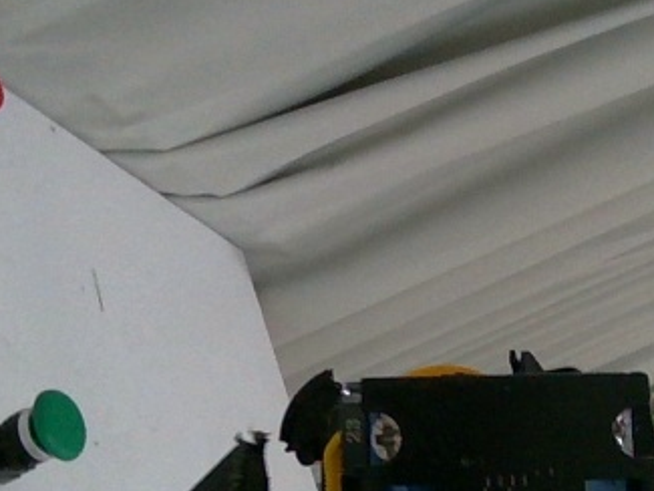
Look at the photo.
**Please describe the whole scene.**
A white flat surface with a dark mark on it fills the left side, and a dark object with a round green end lies at its lower left. Pale, wrinkled fabric covers the rest of the background. Black gripper parts with screws and some yellow pieces show along the bottom edge.

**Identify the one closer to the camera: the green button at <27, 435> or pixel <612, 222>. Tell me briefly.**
The closer one is the green button at <27, 435>.

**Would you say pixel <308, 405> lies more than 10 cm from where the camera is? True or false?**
True.

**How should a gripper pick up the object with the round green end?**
Grip it gently around its sides.

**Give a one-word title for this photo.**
Workspace

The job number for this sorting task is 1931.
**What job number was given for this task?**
Job number 1931

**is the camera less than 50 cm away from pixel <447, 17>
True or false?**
False.

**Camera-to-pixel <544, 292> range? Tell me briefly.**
Roughly 133.9 cm.

